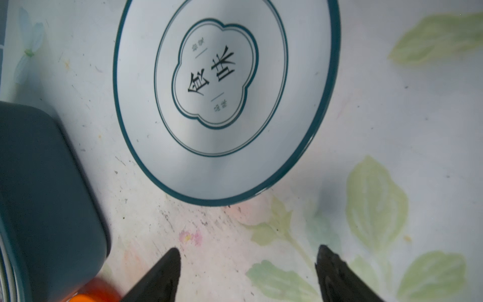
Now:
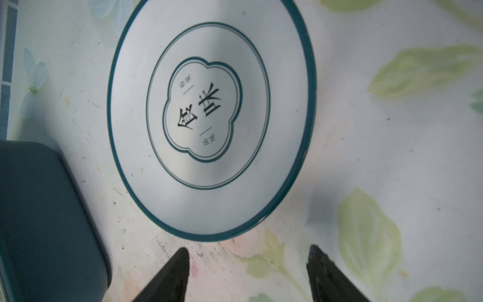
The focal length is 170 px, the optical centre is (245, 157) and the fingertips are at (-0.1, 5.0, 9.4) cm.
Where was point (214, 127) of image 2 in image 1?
[227, 93]
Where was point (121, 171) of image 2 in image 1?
[127, 137]
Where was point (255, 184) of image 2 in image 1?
[266, 151]
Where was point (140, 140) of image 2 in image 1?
[147, 106]
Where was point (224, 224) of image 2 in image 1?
[231, 190]
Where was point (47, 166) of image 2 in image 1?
[45, 132]
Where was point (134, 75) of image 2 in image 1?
[143, 37]
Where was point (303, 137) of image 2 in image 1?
[321, 100]
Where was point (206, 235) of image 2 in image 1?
[212, 200]
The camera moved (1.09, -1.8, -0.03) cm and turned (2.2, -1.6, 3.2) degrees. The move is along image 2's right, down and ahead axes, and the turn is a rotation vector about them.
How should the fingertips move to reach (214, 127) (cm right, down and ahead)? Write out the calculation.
In image 1: (227, 93)
Lens distortion: small, but non-square pixels can throw off triangulation
Depth by eye ≈ 13.4 cm
Right of the camera ≈ -2.4 cm
Down from the camera ≈ -2.2 cm
From the fingertips = (right, down, depth) − fingertips = (-2.4, -2.2, 13.4) − (-0.1, 5.0, 9.4) = (-2.3, -7.2, 4.0) cm
Would closing now pinch that exact spot? no
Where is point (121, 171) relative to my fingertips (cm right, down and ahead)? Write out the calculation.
In image 1: (127, 137)
Lens distortion: small, but non-square pixels can throw off triangulation
Depth by eye ≈ 15.8 cm
Right of the camera = (x − centre x) × depth / focal length = (121 − 245) × 15.8 / 170 = -11.5 cm
Down from the camera = (y − centre y) × depth / focal length = (171 − 157) × 15.8 / 170 = 1.3 cm
From the fingertips = (right, down, depth) − fingertips = (-11.5, 1.3, 15.8) − (-0.1, 5.0, 9.4) = (-11.4, -3.7, 6.4) cm
Would closing now pinch that exact spot? no
